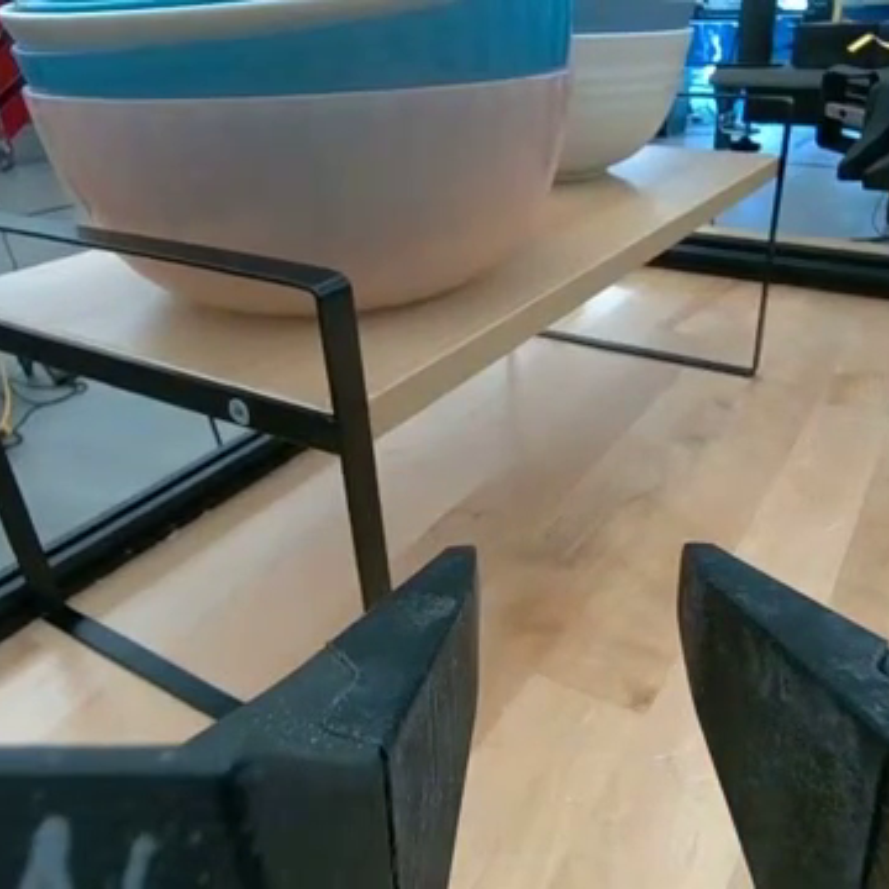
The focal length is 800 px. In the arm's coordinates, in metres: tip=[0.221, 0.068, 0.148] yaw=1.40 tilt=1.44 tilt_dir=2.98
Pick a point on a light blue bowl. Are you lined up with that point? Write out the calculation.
Light blue bowl: at (470, 40)
Where the gripper would land if lowered vertically: below the image
Error right in the image ≈ -0.021 m
Error up in the image ≈ 0.143 m
Image right, in the arm's axes = (cos(yaw), sin(yaw)) = (cos(1.40), sin(1.40)) = (0.170, 0.985)
Image up, in the arm's axes = (-sin(yaw), cos(yaw)) = (-0.985, 0.170)
Move = error right * image right + error up * image up = -0.021 * (0.170, 0.985) + 0.143 * (-0.985, 0.170) = (-0.144, 0.004) m
Goal = tip + move = (0.221, 0.068) + (-0.144, 0.004) = (0.077, 0.072) m
Length of the move = sqrt((-0.144)^2 + 0.004^2) = 0.144 m
Lined up (within 0.02 m)? 0.144 >= 0.02, so no
